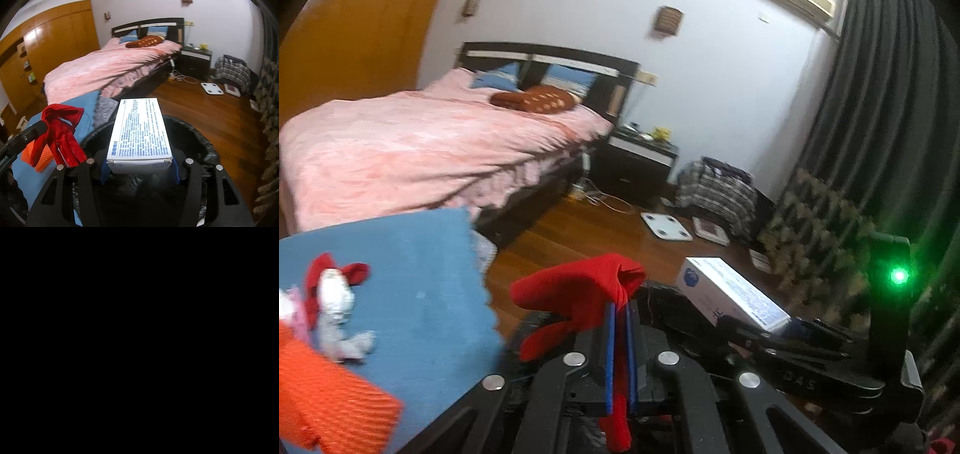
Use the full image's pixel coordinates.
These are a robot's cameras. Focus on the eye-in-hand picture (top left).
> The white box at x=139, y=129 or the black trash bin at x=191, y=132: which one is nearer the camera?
The white box.
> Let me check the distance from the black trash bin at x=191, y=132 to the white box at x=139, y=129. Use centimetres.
19.1 centimetres.
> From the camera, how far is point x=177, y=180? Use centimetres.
6.3 centimetres.
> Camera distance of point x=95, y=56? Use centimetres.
135.9 centimetres.
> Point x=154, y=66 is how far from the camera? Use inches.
47.0 inches.
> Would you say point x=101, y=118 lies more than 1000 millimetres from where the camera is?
No.
